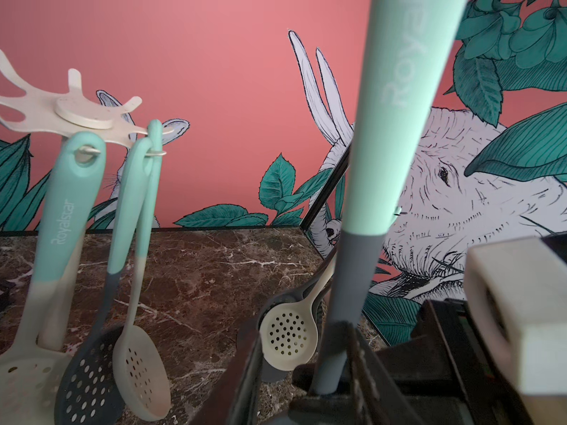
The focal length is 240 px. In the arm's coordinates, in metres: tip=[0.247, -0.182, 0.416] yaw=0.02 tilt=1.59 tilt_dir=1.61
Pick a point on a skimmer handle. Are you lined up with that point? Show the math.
Skimmer handle: at (384, 146)
Going straight down, the gripper lands at: (302, 340)
Gap right in the image ~ -0.019 m, ignoring height (the point only appears right of the landing spot because of the viewpoint)
Gap up in the image ~ -0.007 m, ignoring height (the point only appears above the landing spot because of the viewpoint)
Image right, in the arm's axes = (cos(yaw), sin(yaw)) = (cos(0.02), sin(0.02)) = (1.000, 0.020)
Image up, in the arm's axes = (-sin(yaw), cos(yaw)) = (-0.020, 1.000)
Move = gap right * image right + gap up * image up = -0.019 * (1.000, 0.020) + (-0.007) * (-0.020, 1.000) = (-0.019, -0.007) m
Target = tip + move = (0.247, -0.182) + (-0.019, -0.007) = (0.228, -0.189) m
Length of the move = sqrt((-0.019)**2 + (-0.007)**2) = 0.02025 m
Lined up (within 0.02 m)? 0.02025 >= 0.02, so no
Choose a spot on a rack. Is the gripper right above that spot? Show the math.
Rack: at (85, 117)
Going straight down, the gripper lands at: (302, 340)
Gap right in the image ~ -0.140 m
Gap up in the image ~ 0.074 m
Image right, in the arm's axes = (cos(yaw), sin(yaw)) = (cos(0.02), sin(0.02)) = (1.000, 0.020)
Image up, in the arm's axes = (-sin(yaw), cos(yaw)) = (-0.020, 1.000)
Move = gap right * image right + gap up * image up = -0.140 * (1.000, 0.020) + 0.074 * (-0.020, 1.000) = (-0.141, 0.071) m
Target = tip + move = (0.247, -0.182) + (-0.141, 0.071) = (0.106, -0.111) m
Length of the move = sqrt((-0.141)**2 + 0.071**2) = 0.158 m
Lined up (within 0.02 m)? 0.158 >= 0.02, so no
